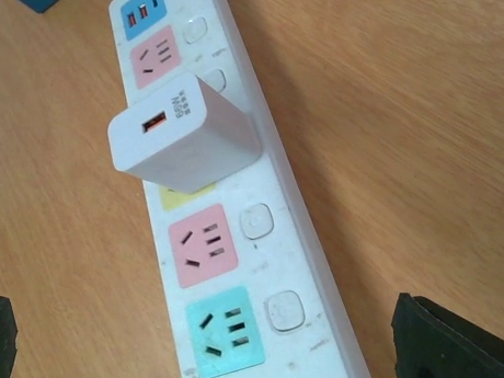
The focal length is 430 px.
To carry something from the long white power strip over to the white USB adapter, which direction in the camera image does the arm travel, left or right?
Answer: left
Turning the picture a quarter turn clockwise, is the white USB adapter then above or below the long white power strip?
Answer: above
If you pan a magnifier downward starting at the photo's top edge, which of the long white power strip or the white USB adapter does it pass over first?
Answer: the white USB adapter
